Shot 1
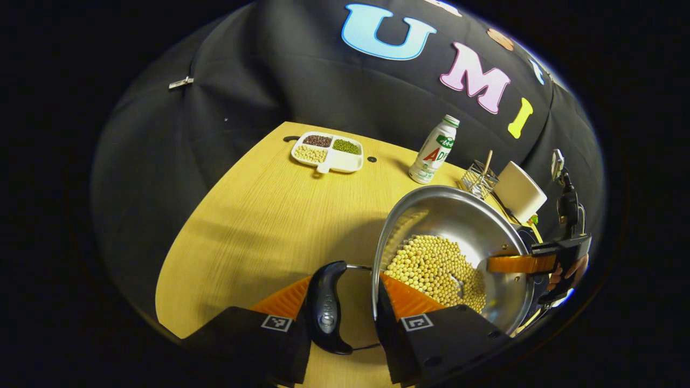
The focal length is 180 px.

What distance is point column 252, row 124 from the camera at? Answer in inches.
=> 19.4 inches
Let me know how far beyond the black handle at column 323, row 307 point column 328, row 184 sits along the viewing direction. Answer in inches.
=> 8.7 inches
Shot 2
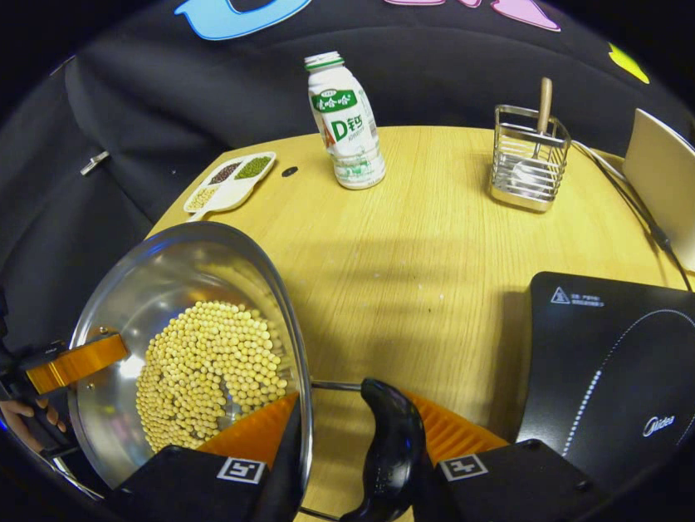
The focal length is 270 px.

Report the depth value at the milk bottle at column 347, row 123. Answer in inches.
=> 10.4 inches
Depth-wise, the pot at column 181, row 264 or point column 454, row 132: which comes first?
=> the pot at column 181, row 264
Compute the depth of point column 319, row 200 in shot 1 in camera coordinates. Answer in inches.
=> 10.8 inches
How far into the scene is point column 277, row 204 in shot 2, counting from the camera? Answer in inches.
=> 15.1 inches
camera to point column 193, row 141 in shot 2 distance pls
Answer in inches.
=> 22.2 inches
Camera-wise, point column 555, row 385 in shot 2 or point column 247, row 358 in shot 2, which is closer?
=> point column 555, row 385 in shot 2
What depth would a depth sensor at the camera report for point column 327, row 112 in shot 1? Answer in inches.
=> 20.4 inches
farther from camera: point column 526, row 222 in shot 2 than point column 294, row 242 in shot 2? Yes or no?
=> no
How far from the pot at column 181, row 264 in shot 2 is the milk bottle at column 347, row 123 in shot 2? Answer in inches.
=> 9.3 inches
